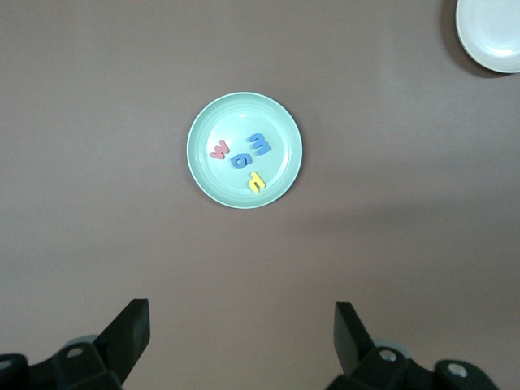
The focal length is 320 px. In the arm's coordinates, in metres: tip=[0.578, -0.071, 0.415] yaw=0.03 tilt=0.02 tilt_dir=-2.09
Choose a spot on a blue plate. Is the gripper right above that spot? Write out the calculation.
Blue plate: pixel (244, 140)
Spot straight below the gripper: (260, 207)
Offset right in the picture ≈ -0.024 m
Offset up in the picture ≈ 0.123 m
Picture right, in the arm's axes = (cos(yaw), sin(yaw)) = (cos(0.03), sin(0.03)) = (1.000, 0.030)
Picture up, in the arm's axes = (-sin(yaw), cos(yaw)) = (-0.030, 1.000)
Move = offset right · picture right + offset up · picture up = -0.024 · (1.000, 0.030) + 0.123 · (-0.030, 1.000) = (-0.028, 0.122) m
Target = tip + move = (0.578, -0.071) + (-0.028, 0.122) = (0.550, 0.051) m
Length of the move = √((-0.028)² + 0.122²) = 0.125 m
Lined up (within 0.02 m)? 0.125 ≥ 0.02, so no
